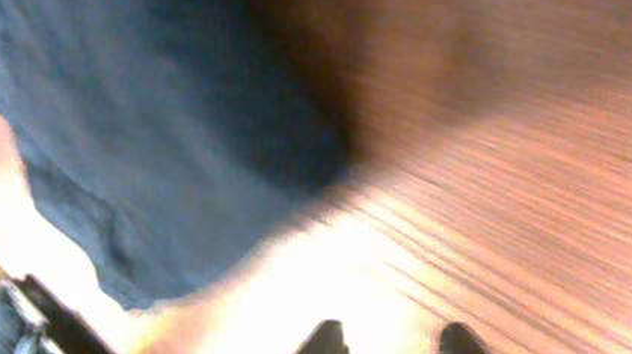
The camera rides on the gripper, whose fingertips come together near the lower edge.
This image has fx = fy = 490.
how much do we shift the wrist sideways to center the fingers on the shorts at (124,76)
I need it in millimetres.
83 left
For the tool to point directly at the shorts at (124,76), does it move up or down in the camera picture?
up
